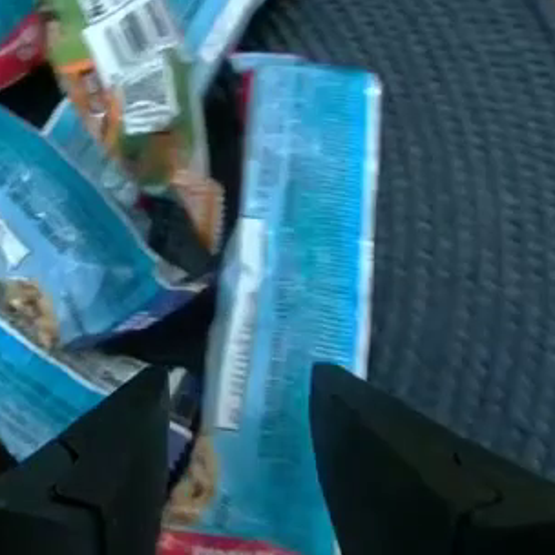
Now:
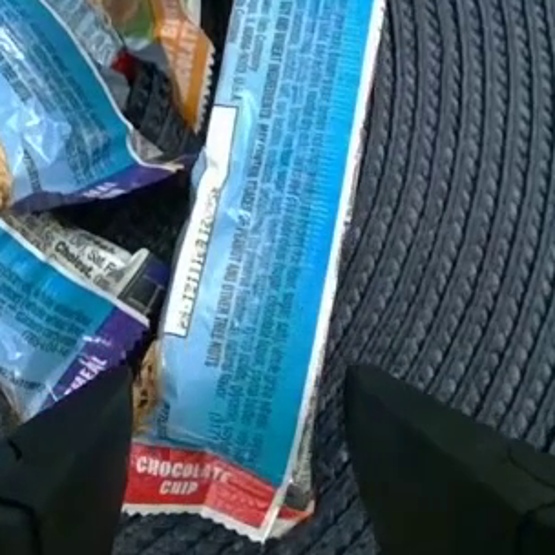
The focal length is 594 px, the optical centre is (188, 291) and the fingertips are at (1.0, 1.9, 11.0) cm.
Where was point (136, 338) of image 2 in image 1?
[180, 451]
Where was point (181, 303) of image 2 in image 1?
[230, 400]
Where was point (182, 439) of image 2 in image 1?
[236, 529]
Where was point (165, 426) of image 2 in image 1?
[220, 516]
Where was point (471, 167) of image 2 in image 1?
[469, 255]
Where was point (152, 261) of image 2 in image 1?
[187, 377]
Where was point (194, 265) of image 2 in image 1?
[239, 363]
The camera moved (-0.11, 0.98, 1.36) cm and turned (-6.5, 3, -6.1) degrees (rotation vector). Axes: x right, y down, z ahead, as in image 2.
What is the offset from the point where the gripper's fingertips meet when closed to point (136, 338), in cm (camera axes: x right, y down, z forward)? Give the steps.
In image 1: (180, 451)
Lens distortion: small
With the camera's turn undone = (180, 451) rotated by (6.5, -3, 6.1) degrees = (136, 378)
Disparity in y = 378 - 338 = 40 px
Pixels from centre = 378 - 291 = 87 px
Depth = (focal length · move down - pixels from centre · move ahead) / disparity = (594 · 0.98 - 87 · 1.36) / 40 = (582.12 - 118.32) / 40 = 463.8 / 40 = 11.6 cm
Right of the camera = (x - centre x) · depth / focal length = (136 - 188) · 11.6 / 594 = -1.0 cm
Down from the camera = (y - centre y) · depth / focal length = (338 - 291) · 11.6 / 594 = 0.9 cm
Offset = (right, down, depth) - fingertips = (-1.0, 0.9, 11.6) - (1.0, 1.9, 11.0) = (-2.0, -1.0, 0.6) cm
Between the fingers? maybe
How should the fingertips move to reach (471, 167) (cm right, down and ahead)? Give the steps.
In image 1: (469, 255)
Lens distortion: small
With the camera's turn undone = (469, 255) rotated by (6.5, -3, 6.1) degrees = (440, 217)
Disparity in y = 217 - 167 = 50 px
Pixels from centre = 217 - 291 = -74 px
Depth = (focal length · move down - pixels from centre · move ahead) / disparity = (594 · 0.98 - (-74) · 1.36) / 50 = (582.12 - (-100.64)) / 50 = 682.76 / 50 = 13.7 cm
Right of the camera = (x - centre x) · depth / focal length = (471 - 188) · 13.7 / 594 = 6.5 cm
Down from the camera = (y - centre y) · depth / focal length = (167 - 291) · 13.7 / 594 = -2.9 cm
Offset = (right, down, depth) - fingertips = (6.5, -2.9, 13.7) - (1.0, 1.9, 11.0) = (5.5, -4.8, 2.7) cm
Between the fingers? no
